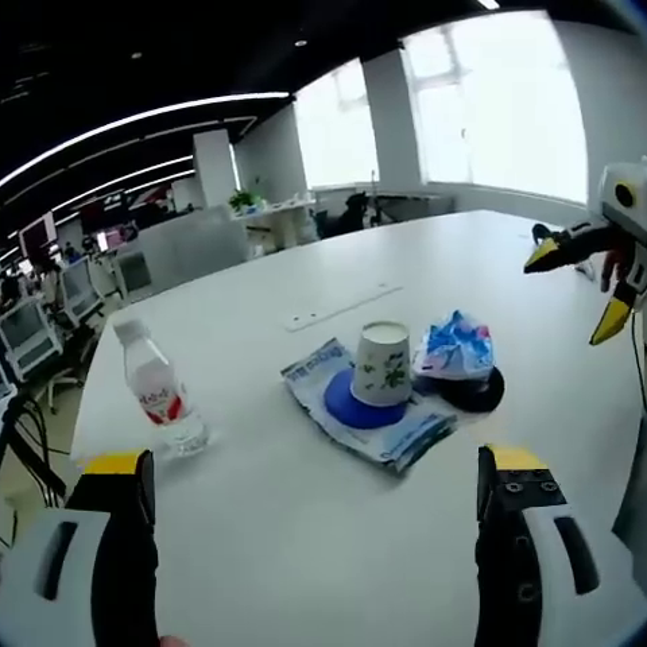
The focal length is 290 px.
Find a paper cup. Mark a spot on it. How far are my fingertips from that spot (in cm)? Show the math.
Where the fingertips would meet: at (301, 441), depth ≈ 12.4 cm
Paper cup: at (382, 370), depth ≈ 29.1 cm
Ahead = object depth - fingertip depth = 29.1 - 12.4 = 16.7 cm
Right of the fingertips ≈ 8.1 cm
Down from the fingertips ≈ -1.1 cm
Distance = √(ahead² + right² + down²) = √(16.7² + 8.1² + (-1.1)²) = 18.6 cm
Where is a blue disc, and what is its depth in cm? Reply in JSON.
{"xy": [355, 414], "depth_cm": 31.0}
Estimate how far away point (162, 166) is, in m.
4.87
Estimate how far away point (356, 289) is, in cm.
64.7
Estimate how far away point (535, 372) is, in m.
0.31
